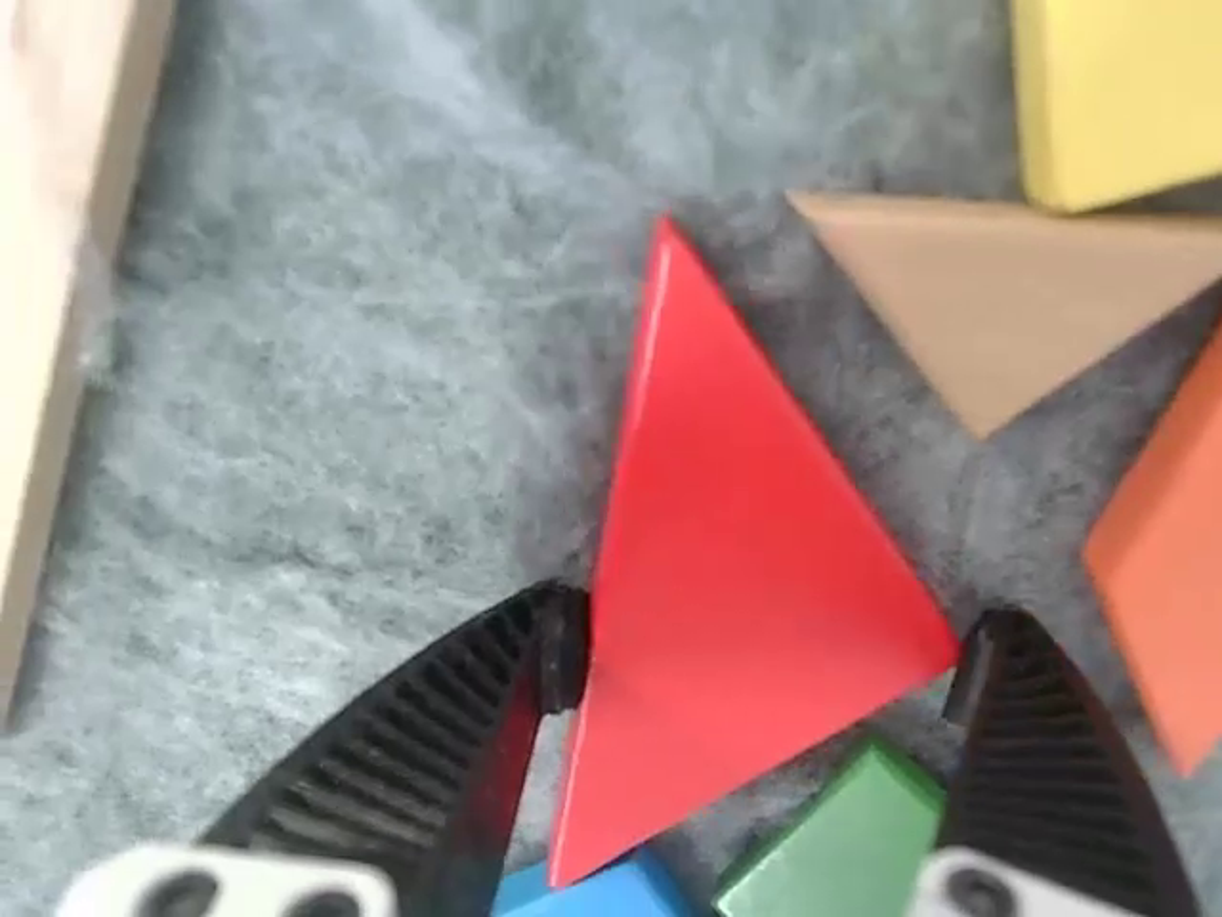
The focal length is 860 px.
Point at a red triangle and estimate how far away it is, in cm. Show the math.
Pixel: (766, 616)
Endpoints: (600, 551), (934, 604)
Apparent size = sqrt((934 - 600)^2 + (604 - 551)^2) = 338 px
Actual size: about 4.3 cm
Distance from the camera = focal length * actual size / apparent size = 860 * 4.3 / 338 = 10.9 cm
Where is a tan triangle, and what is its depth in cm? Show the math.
Pixel: (1003, 297)
Endpoints: (994, 431), (1007, 204)
Apparent size = sqrt((1007 - 994)^2 + (431 - 204)^2) = 227 px
Actual size: about 2.4 cm
Distance from the camera = focal length * actual size / apparent size = 860 * 2.4 / 227 = 9.1 cm
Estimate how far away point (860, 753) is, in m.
0.12
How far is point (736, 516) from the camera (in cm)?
10.4
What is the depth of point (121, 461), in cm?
10.8
